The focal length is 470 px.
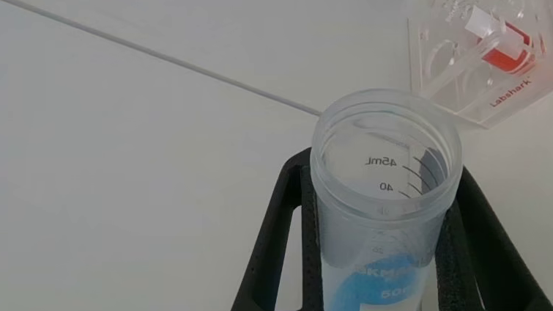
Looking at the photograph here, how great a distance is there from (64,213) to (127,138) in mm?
68

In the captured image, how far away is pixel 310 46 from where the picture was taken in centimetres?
45.8

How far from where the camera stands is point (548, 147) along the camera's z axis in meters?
0.325

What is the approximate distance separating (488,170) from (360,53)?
0.608 feet

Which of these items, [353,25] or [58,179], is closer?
[58,179]

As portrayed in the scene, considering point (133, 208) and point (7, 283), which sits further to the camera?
point (133, 208)

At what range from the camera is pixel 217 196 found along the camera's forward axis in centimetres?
36.7

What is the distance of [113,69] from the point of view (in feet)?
1.203

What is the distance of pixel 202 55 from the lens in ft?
1.325

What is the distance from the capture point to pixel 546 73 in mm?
314

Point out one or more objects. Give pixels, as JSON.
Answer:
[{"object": "tube", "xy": [380, 246]}]

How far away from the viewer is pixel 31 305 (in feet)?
0.948

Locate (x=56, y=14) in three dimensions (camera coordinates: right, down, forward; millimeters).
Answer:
(-155, -100, 363)

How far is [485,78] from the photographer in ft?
1.098

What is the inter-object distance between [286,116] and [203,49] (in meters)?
0.088

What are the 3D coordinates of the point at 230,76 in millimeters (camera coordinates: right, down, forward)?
(-37, -65, 407)

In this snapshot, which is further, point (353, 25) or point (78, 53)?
point (353, 25)

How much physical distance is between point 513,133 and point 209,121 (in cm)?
24.2
